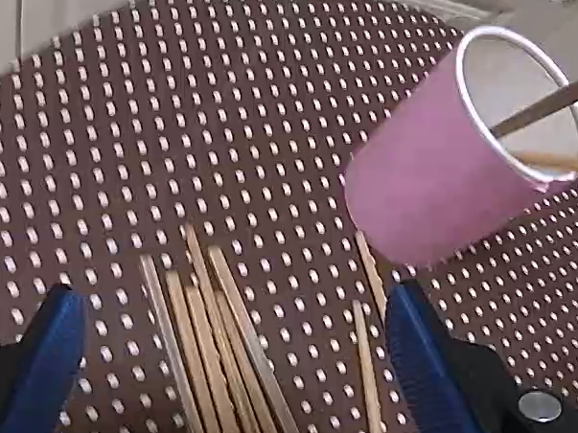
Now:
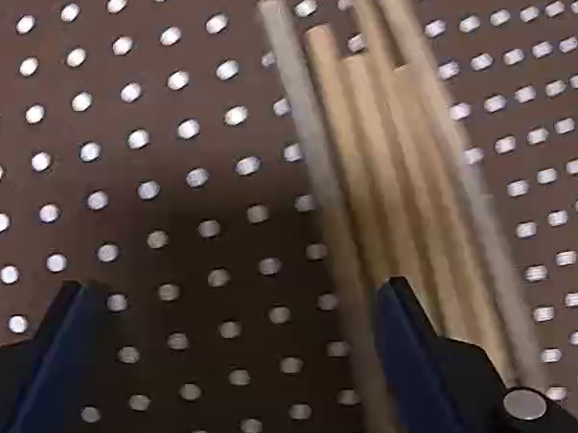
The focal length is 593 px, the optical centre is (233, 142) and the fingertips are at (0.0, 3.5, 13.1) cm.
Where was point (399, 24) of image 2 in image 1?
[220, 269]
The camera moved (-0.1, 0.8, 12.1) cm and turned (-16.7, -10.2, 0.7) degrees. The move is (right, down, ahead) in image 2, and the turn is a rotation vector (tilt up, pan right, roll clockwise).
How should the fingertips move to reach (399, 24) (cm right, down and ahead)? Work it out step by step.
In image 1: (220, 269)
Lens distortion: too large to triangulate
Depth ≈ 14.7 cm
Right of the camera ≈ 4.3 cm
Down from the camera ≈ -3.1 cm
From the fingertips = (right, down, depth) - fingertips = (4.3, -3.1, 14.7) - (0.0, 3.5, 13.1) = (4.3, -6.6, 1.6) cm
Between the fingers? no
